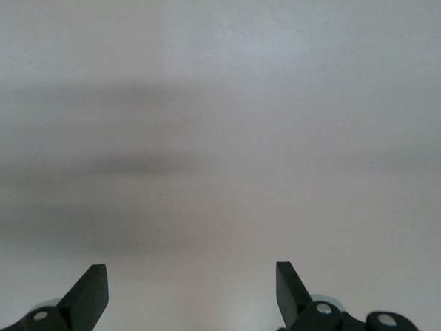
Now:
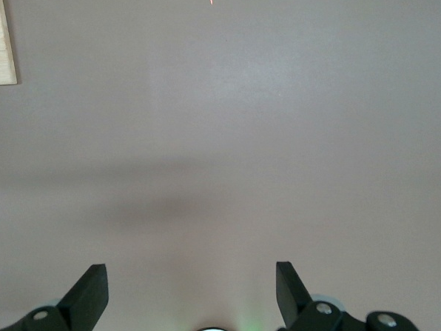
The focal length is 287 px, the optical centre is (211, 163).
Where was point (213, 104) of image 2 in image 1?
[248, 130]
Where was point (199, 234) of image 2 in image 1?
[211, 283]
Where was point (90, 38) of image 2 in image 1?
[79, 19]
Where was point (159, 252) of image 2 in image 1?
[160, 301]
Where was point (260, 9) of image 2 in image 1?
[333, 2]
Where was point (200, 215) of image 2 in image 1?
[215, 263]
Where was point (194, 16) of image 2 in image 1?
[236, 3]
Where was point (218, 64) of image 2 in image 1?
[262, 77]
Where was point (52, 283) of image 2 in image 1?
hidden
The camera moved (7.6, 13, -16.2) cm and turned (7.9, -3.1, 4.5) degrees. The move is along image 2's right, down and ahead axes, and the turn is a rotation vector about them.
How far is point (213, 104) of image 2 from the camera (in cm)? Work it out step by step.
Same point in image 1: (248, 130)
Lens distortion: small
With the camera's turn undone = (248, 130) rotated by (-7.9, 3.1, -4.5) degrees = (262, 166)
Parallax in y = 166 - 104 = 62 px
Pixels from centre = 166 - 163 = 3 px
Depth = (focal length × move down - pixels from centre × move ahead) / parallax = (287 × 13 - 3 × (-16.2)) / 62 = (3731 - (-48.6)) / 62 = 3779.6 / 62 = 61.0 cm
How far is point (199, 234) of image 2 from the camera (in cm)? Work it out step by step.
Same point in image 1: (211, 283)
Lens distortion: small
With the camera's turn undone = (211, 283) rotated by (-7.9, 3.1, -4.5) degrees = (239, 332)
Parallax in y = 332 - 234 = 98 px
Pixels from centre = 332 - 163 = 169 px
Depth = (focal length × move down - pixels from centre × move ahead) / parallax = (287 × 13 - 169 × (-16.2)) / 98 = (3731 - (-2737.8)) / 98 = 6468.8 / 98 = 66.0 cm
